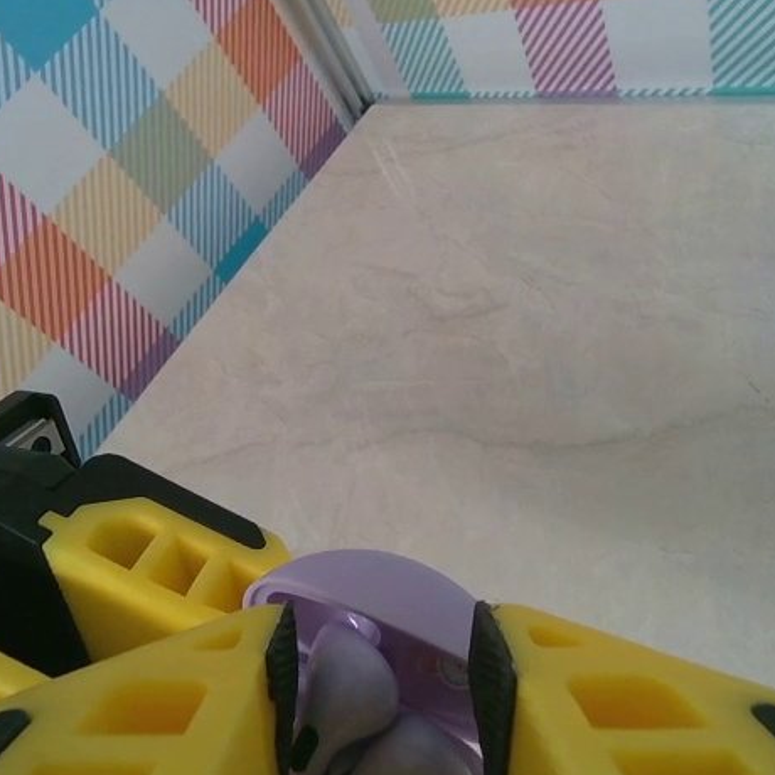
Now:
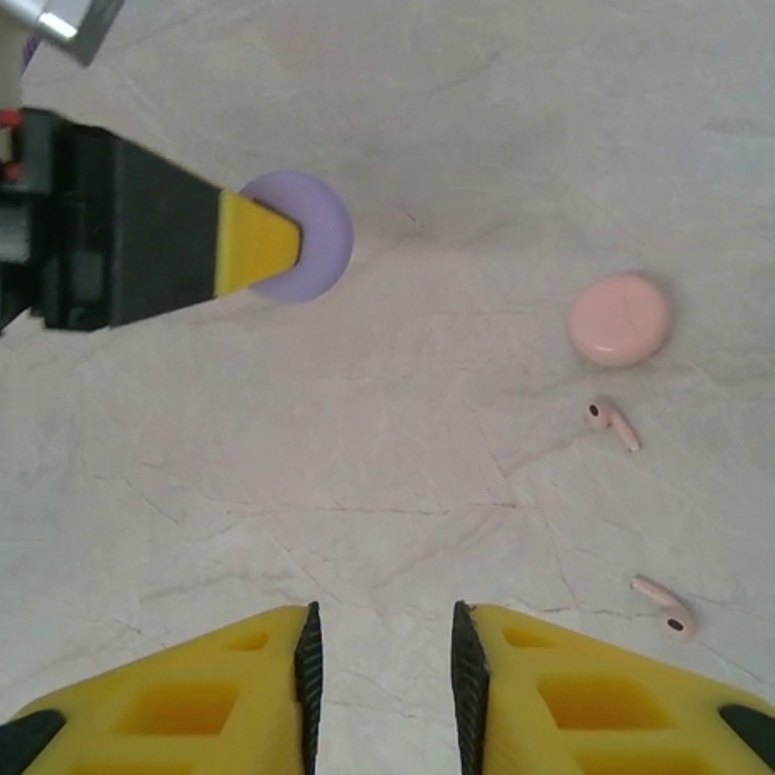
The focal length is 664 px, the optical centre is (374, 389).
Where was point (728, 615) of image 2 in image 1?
out of view
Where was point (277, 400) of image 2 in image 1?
[575, 551]
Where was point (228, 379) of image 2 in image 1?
[518, 513]
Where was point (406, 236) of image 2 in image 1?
[748, 407]
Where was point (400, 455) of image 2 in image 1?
[728, 658]
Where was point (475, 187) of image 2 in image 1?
out of view
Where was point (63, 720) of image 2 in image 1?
on the gripper
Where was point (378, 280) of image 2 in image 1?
[709, 448]
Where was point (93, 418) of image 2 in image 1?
[361, 514]
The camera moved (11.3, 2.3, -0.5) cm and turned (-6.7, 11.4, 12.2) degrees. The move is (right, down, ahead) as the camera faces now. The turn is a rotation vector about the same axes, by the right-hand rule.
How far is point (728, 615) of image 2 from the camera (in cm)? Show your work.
In image 1: out of view, so can't triangulate
Estimated depth ≈ 28.7 cm
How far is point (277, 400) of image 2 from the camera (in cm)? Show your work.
In image 1: (575, 551)
Lens distortion: small
Corrected for the turn = (575, 551) rotated by (6.7, -11.4, -12.2) degrees = (455, 436)
Parallax in x = 455 − 277 = 178 px
Pixels from centre = 455 − 374 = 81 px
Depth = (focal length × move right − pixels from centre × move ahead) ÷ parallax = (664 × 11.3 − 81 × (-0.5)) ÷ 178 = (7503.2 − (-40.5)) ÷ 178 = 7543.7 ÷ 178 = 42.4 cm
